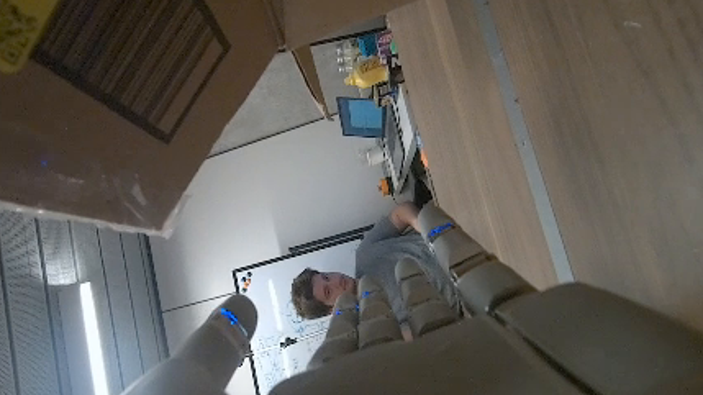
the spot at pixel (x=18, y=340) or the spot at pixel (x=269, y=276) in front:
the spot at pixel (x=18, y=340)
the spot at pixel (x=631, y=272) depth from viewpoint:
0.19 metres
distance from camera to the spot at pixel (x=158, y=326):
2.17 metres
closer: the spot at pixel (x=380, y=94) or the spot at pixel (x=292, y=110):
the spot at pixel (x=380, y=94)
